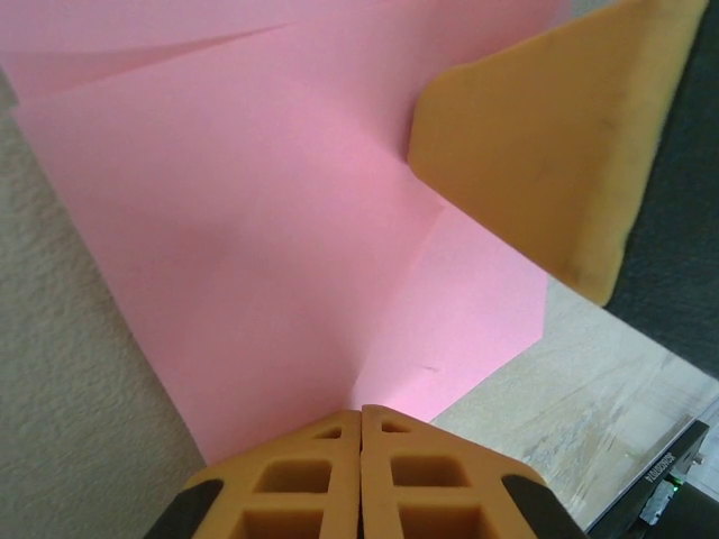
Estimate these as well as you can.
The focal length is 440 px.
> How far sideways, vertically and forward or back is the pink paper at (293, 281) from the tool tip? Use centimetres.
To get to the pink paper at (293, 281): 1 centimetre to the left, 4 centimetres up and 0 centimetres back.
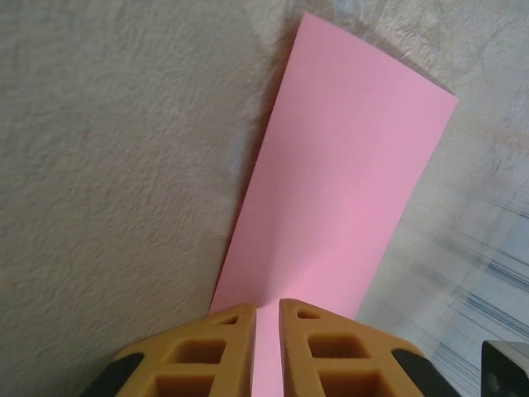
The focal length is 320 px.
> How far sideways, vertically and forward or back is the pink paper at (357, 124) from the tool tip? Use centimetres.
To get to the pink paper: 3 centimetres to the right, 5 centimetres up and 2 centimetres forward.
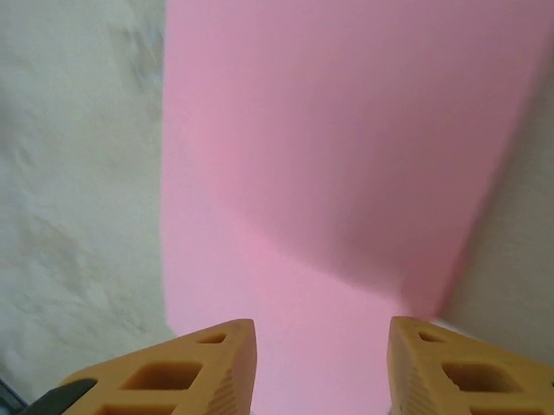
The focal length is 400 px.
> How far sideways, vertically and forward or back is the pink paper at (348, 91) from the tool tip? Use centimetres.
To get to the pink paper: 1 centimetre to the right, 5 centimetres up and 2 centimetres forward.
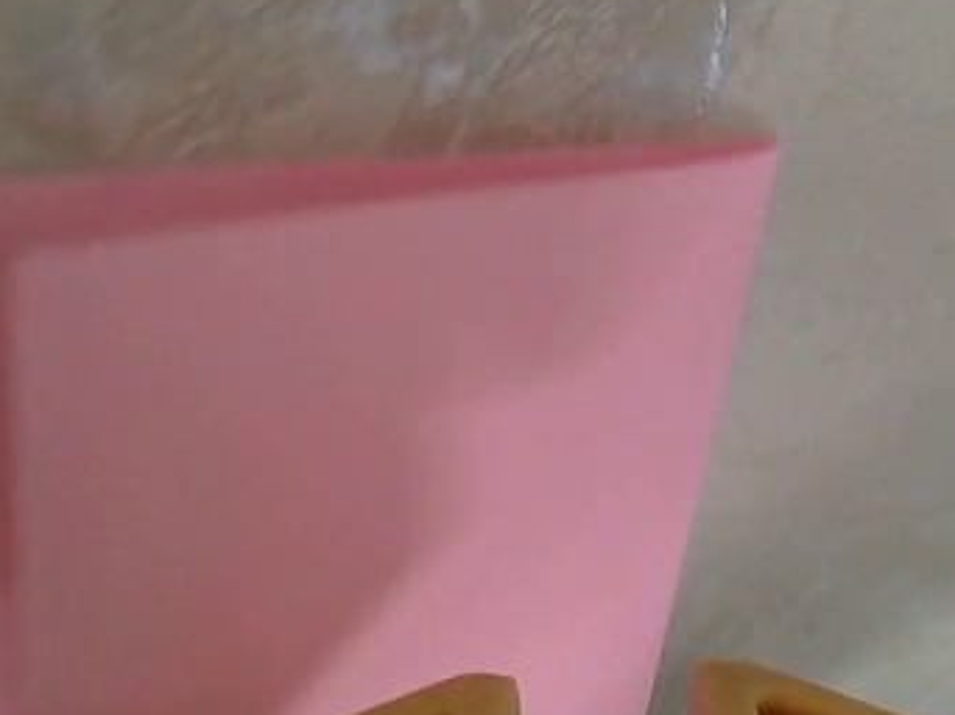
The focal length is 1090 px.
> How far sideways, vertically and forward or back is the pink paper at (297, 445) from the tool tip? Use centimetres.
To get to the pink paper: 3 centimetres to the left, 2 centimetres up and 2 centimetres forward.
